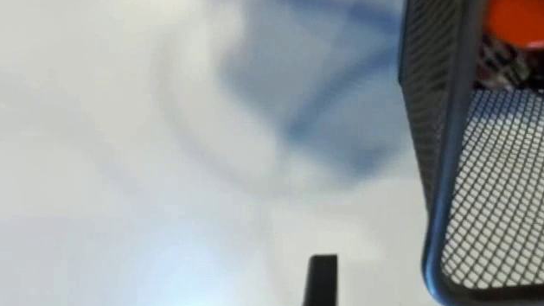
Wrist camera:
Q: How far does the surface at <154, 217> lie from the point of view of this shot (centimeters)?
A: ~26.4 cm
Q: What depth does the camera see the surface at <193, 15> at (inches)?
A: ~9.0 in
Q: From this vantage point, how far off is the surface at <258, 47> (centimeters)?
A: ~23.5 cm
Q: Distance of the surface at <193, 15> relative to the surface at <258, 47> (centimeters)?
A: ~2.4 cm
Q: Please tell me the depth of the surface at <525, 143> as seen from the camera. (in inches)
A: ~9.5 in
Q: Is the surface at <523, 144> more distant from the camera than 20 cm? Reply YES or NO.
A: YES
